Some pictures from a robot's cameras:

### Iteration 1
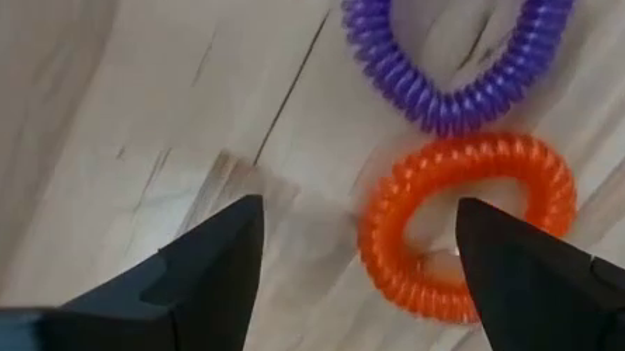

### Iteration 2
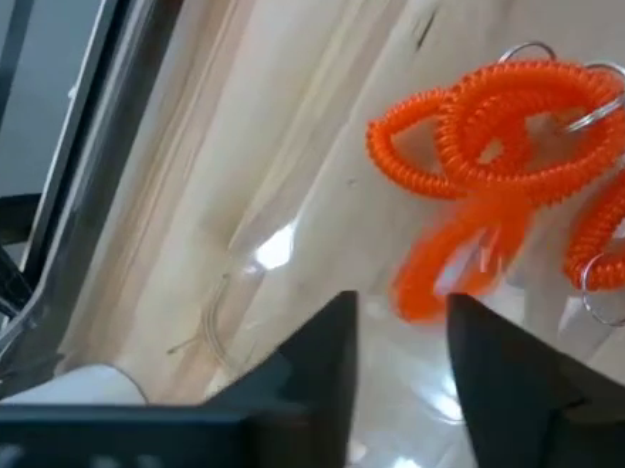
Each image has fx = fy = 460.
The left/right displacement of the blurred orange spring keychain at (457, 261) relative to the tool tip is 2.2 centimetres right.
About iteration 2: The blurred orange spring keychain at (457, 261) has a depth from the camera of 16.7 centimetres.
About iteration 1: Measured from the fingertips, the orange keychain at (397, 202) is 1.0 centimetres away.
